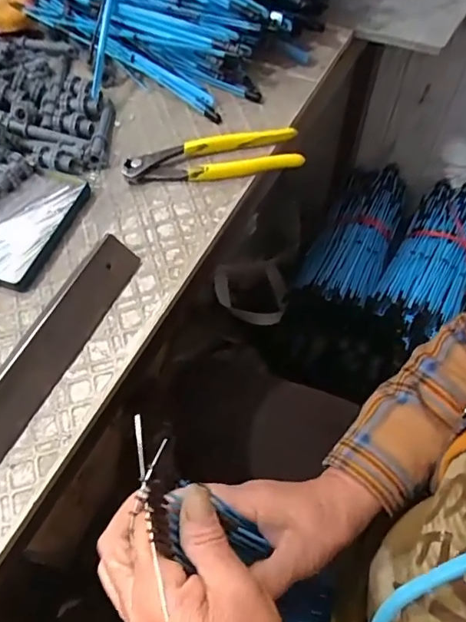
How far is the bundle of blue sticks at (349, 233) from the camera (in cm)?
80.5
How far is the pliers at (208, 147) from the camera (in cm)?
44.9
